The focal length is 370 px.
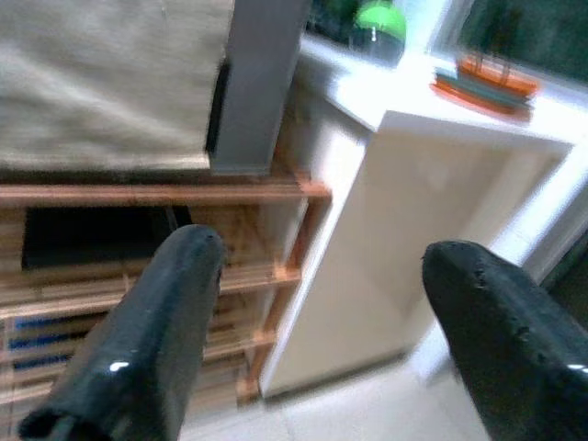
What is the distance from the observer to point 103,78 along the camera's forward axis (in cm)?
36.2

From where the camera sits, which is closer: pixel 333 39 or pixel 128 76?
pixel 128 76

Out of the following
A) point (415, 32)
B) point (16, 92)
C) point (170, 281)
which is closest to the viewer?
point (170, 281)

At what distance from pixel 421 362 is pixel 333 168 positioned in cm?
79.6

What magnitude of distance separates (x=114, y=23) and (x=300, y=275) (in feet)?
1.610

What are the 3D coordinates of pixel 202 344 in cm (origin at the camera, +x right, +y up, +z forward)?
(-2.1, -2.9, 8.4)

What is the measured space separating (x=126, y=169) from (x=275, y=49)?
0.222 metres

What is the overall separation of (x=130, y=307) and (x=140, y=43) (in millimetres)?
370

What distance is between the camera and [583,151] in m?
0.771

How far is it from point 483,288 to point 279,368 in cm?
84.3

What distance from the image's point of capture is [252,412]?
0.874m

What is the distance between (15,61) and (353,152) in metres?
0.403

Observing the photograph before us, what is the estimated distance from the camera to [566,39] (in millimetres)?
864

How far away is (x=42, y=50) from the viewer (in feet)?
1.078

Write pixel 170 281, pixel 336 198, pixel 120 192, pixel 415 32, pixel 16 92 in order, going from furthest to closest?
pixel 415 32, pixel 336 198, pixel 120 192, pixel 16 92, pixel 170 281

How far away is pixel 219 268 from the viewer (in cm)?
10.0

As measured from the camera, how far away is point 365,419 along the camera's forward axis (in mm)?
920

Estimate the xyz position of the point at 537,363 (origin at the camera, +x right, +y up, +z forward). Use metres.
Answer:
(0.040, -0.024, 0.060)

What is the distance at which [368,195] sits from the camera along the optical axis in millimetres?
606

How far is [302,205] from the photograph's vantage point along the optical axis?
24.92 inches

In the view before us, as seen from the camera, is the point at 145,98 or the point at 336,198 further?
the point at 336,198

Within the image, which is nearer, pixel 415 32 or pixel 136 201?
pixel 136 201

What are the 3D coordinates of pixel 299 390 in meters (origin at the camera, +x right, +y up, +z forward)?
(0.015, -0.449, 0.951)
